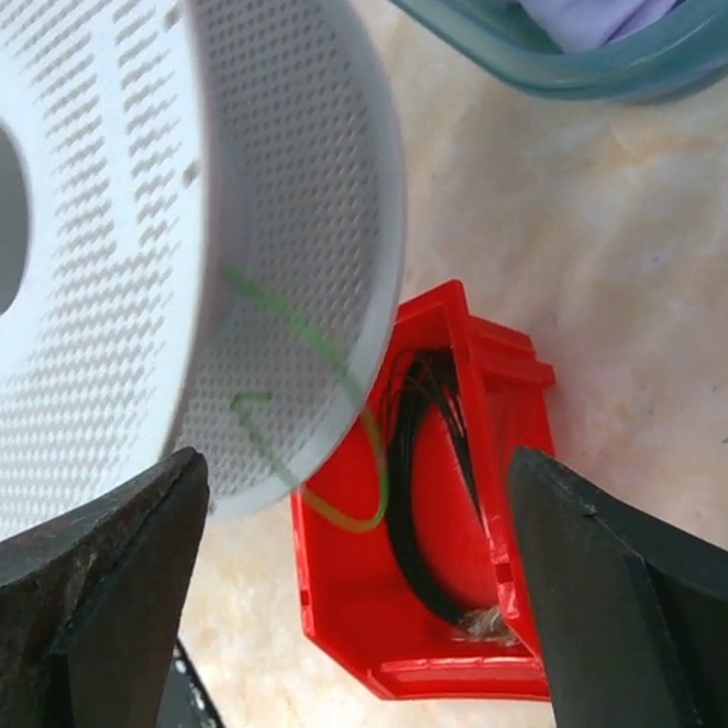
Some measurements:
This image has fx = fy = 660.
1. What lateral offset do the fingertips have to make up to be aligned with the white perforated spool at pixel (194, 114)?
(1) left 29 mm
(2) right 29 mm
1
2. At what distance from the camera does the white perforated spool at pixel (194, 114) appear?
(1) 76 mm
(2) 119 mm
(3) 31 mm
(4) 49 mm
2
